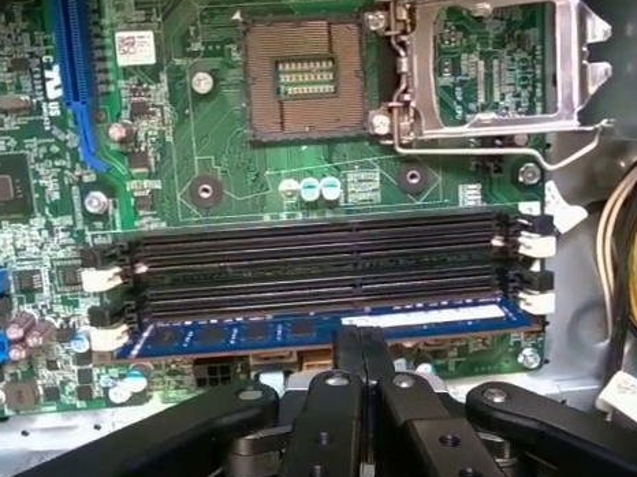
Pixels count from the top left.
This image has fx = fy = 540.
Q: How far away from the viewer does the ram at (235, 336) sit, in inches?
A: 7.0 in
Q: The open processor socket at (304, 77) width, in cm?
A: 4.0 cm
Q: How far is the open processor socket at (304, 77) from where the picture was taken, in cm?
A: 18.8 cm
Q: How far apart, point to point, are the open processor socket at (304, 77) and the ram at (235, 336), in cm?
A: 9.1 cm
